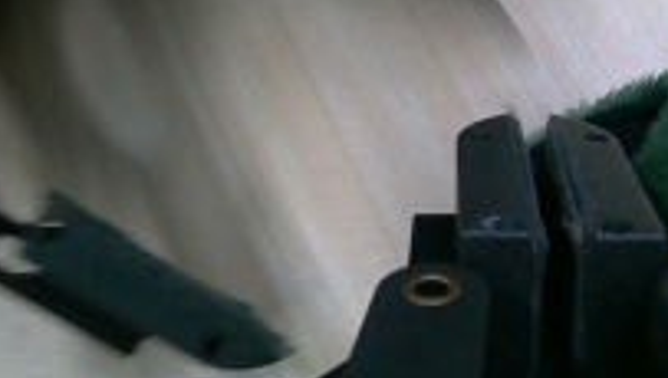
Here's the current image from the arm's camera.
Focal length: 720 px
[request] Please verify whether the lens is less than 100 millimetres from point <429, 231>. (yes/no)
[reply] yes
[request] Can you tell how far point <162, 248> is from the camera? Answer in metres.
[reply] about 0.146 metres
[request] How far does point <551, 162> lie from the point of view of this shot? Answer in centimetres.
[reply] about 8.7 centimetres
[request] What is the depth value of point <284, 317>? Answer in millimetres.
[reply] about 134 millimetres
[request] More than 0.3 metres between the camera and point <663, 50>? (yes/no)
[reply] no
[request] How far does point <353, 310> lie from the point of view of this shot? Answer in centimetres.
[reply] about 13.1 centimetres
